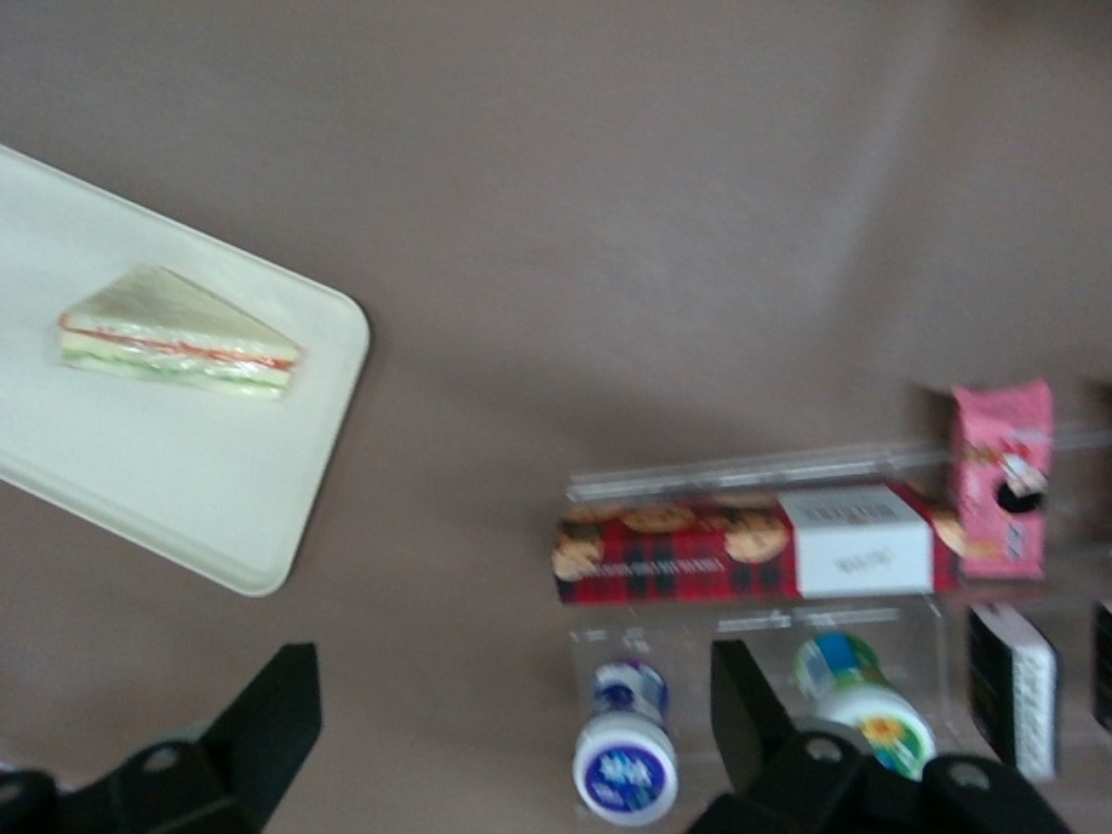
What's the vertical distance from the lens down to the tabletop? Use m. 0.501
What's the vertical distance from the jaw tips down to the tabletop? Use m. 0.357
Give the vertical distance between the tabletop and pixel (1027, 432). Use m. 0.063
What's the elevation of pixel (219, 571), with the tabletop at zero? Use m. 0.000
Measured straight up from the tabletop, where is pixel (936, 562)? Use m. 0.110
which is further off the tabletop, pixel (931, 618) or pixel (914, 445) pixel (931, 618)
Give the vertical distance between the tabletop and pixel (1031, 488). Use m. 0.063
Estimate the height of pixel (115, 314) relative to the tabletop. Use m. 0.016
